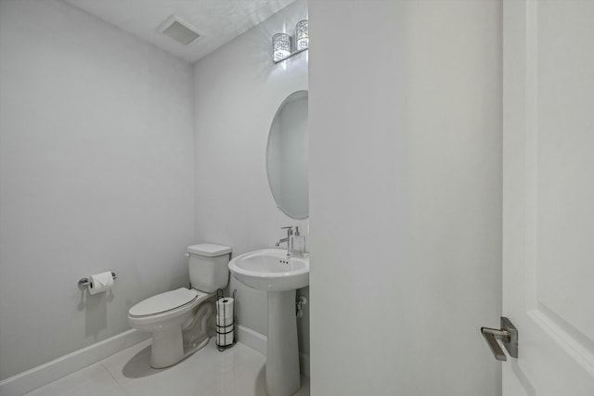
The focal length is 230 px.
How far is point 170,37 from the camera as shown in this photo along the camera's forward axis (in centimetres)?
201

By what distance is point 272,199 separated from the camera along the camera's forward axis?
5.99ft

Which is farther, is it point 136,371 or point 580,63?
point 136,371

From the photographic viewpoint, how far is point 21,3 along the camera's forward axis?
1504 mm

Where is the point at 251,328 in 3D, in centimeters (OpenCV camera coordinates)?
(-37, 109, 194)

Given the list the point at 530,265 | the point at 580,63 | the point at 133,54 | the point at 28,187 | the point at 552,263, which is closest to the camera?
the point at 580,63

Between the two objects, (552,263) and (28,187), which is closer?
(552,263)

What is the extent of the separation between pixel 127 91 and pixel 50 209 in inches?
42.5

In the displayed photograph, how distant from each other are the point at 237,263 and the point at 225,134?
4.00ft

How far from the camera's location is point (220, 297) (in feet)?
7.02

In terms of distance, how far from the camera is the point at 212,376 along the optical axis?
63.9 inches

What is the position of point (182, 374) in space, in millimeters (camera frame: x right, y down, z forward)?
(-803, 1236, 1636)

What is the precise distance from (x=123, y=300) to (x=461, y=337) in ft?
7.60

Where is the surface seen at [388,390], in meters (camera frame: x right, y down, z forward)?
(0.31, 0.66, 0.80)

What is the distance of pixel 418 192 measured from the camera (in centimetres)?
74

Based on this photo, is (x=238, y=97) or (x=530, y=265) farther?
(x=238, y=97)

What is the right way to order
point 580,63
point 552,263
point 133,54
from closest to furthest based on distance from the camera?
point 580,63 → point 552,263 → point 133,54

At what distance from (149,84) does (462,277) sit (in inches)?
103

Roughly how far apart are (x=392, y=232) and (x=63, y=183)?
2.18 metres

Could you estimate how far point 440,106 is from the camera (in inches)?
27.5

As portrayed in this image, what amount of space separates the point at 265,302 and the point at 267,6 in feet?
7.37

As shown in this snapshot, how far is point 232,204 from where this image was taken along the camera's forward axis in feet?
6.85

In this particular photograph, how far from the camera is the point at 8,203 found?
4.78ft
